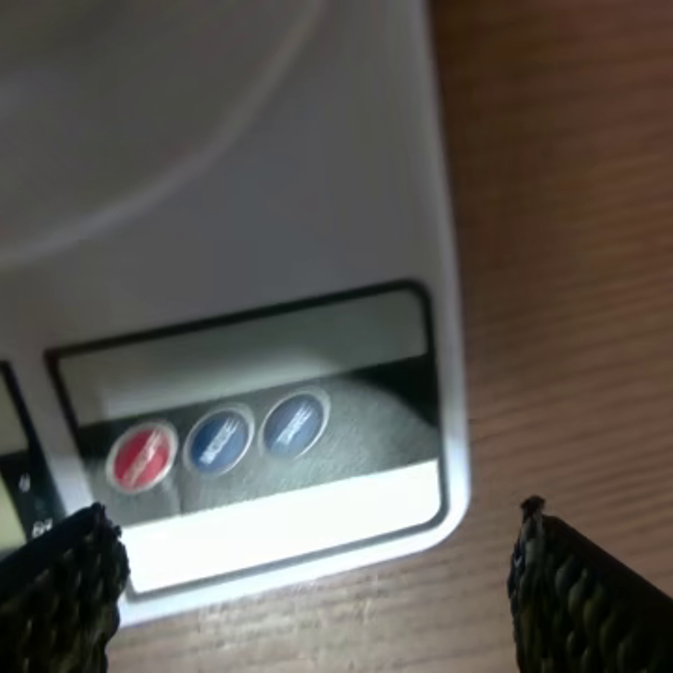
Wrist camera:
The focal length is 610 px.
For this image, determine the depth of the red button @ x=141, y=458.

11.2 centimetres

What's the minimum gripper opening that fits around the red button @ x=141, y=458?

1.2 centimetres

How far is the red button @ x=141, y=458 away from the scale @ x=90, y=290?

3.2 centimetres

